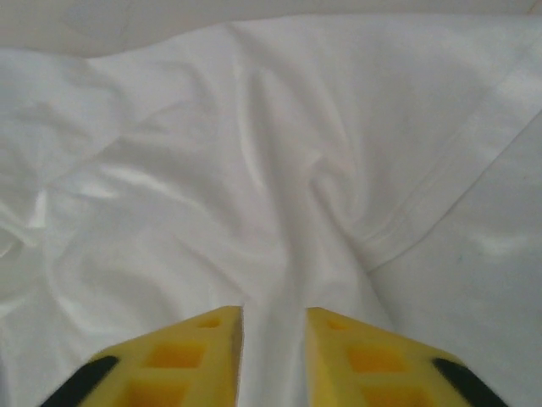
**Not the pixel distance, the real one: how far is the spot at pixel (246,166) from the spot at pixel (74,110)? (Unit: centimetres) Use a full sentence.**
The segment joining the spot at pixel (246,166) and the spot at pixel (74,110) has a length of 19.8cm.

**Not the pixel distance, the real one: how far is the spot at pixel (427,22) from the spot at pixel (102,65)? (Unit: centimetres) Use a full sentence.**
The segment joining the spot at pixel (427,22) and the spot at pixel (102,65) has a length of 25.7cm.

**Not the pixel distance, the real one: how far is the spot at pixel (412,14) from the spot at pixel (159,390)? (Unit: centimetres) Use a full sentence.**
The segment joining the spot at pixel (412,14) and the spot at pixel (159,390) has a length of 19.4cm.

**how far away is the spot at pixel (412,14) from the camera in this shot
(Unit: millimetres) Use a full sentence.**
The camera sees the spot at pixel (412,14) at a depth of 169mm.

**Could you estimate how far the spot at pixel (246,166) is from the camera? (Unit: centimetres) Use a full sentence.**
From the lens, the spot at pixel (246,166) is about 21.3cm away.

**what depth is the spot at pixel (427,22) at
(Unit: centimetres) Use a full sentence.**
Looking through the camera, the spot at pixel (427,22) is about 16.6cm away.

